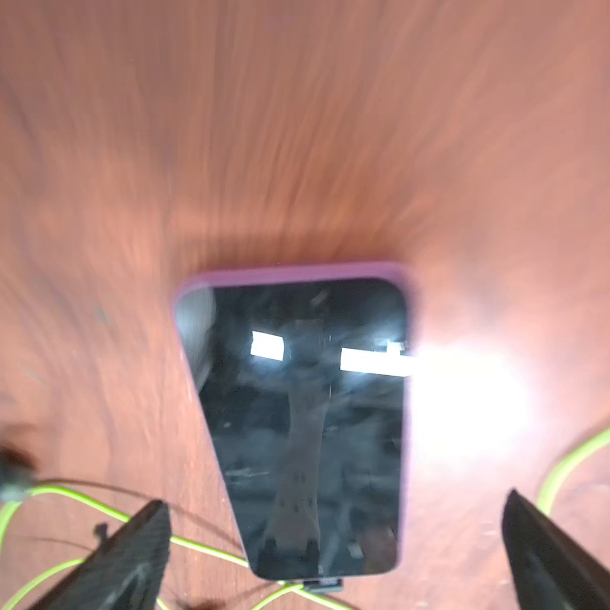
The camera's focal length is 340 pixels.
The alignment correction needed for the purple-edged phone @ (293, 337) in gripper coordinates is 1.5cm left and 3.1cm up.
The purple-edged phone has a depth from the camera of 11.1cm.
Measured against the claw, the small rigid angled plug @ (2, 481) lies left.
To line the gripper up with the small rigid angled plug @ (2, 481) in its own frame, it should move 12.7cm left and 2.3cm down.
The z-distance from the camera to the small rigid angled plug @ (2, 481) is 12.8cm.
